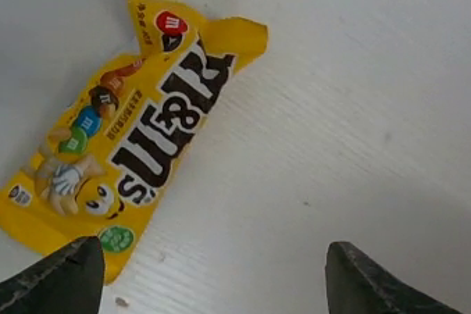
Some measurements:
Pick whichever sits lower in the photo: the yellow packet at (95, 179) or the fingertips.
the fingertips
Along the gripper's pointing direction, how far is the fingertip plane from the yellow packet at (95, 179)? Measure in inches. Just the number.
2.5
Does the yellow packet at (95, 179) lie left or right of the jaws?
left
